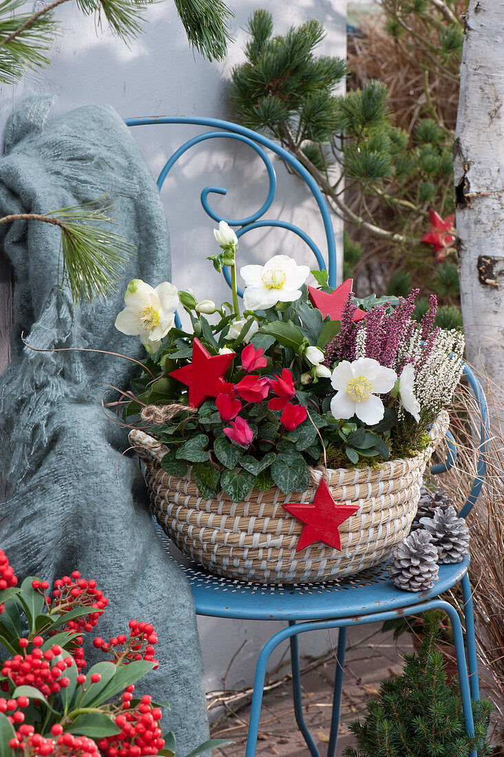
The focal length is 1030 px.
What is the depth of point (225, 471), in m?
1.189
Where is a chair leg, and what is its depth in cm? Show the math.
Position in the image: (470, 636)
Edge pixels: (465, 573), (476, 698)
Apparent span = √((476 − 465)² + (698 − 573)²) = 125 px
Real span ≈ 17.5 cm
Distance = focal length × real span ÷ apparent span = 1030 × 17.5 ÷ 125 = 144.2 cm
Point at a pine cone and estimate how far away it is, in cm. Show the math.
Position in the image: (414, 563)
Edge pixels: (408, 590), (421, 530)
Apparent span = √((421 − 408)² + (590 − 530)²) = 61 px
Real span ≈ 7.5 cm
Distance = focal length × real span ÷ apparent span = 1030 × 7.5 ÷ 61 = 126.6 cm
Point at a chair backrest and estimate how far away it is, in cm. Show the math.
Position in the image: (330, 255)
Edge pixels: (182, 115), (485, 470)
Apparent span = √((485 − 182)² + (470 − 115)²) = 467 px
Real span ≈ 75.4 cm
Distance = focal length × real span ÷ apparent span = 1030 × 75.4 ÷ 467 = 166.3 cm
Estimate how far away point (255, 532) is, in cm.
120.3
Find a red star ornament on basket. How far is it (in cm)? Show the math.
Position in the image: (320, 517)
Edge pixels: (295, 550), (333, 499)
Apparent span = √((333 − 295)² + (550 − 499)²) = 64 px
Real span ≈ 7.3 cm
Distance = focal length × real span ÷ apparent span = 1030 × 7.3 ÷ 64 = 117.5 cm
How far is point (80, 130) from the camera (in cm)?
134.8
